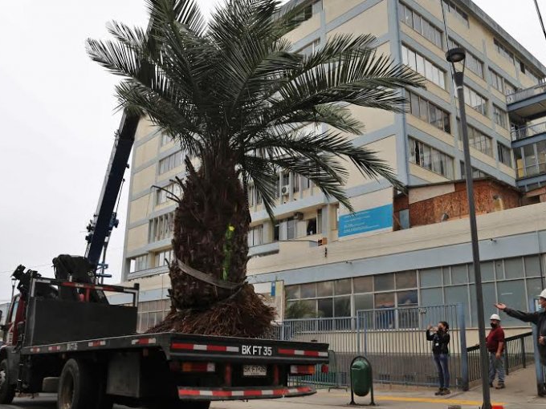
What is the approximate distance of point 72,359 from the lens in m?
8.62

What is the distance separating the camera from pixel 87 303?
37.1 feet

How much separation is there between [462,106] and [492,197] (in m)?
18.2

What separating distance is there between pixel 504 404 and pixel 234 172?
22.4 ft

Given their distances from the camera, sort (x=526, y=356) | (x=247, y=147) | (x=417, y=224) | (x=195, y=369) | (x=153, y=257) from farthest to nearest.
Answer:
(x=153, y=257)
(x=417, y=224)
(x=526, y=356)
(x=247, y=147)
(x=195, y=369)

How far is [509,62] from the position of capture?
1743 inches

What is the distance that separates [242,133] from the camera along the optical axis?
10.0 m

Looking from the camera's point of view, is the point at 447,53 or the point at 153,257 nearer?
the point at 447,53

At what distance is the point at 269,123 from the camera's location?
1030 centimetres

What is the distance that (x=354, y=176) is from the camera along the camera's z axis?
30219 mm

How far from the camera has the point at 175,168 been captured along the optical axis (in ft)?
156

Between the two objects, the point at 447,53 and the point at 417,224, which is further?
the point at 417,224

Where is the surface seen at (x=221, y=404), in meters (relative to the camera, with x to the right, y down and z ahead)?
(-1.10, 4.23, 11.45)

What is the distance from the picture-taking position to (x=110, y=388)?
7963 millimetres

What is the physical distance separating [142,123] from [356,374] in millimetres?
46134

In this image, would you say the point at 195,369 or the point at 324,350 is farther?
the point at 324,350

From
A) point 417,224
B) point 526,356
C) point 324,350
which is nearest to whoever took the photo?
point 324,350

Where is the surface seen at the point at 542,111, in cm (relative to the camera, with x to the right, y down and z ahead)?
(2075, -721, 4277)

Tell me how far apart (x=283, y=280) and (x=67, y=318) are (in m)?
19.3

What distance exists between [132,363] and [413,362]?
30.9ft

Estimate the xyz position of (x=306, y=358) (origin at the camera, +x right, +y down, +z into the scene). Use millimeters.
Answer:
(481, 2241, 7914)

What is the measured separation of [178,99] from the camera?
10.2 m

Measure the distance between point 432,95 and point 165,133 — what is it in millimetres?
24876
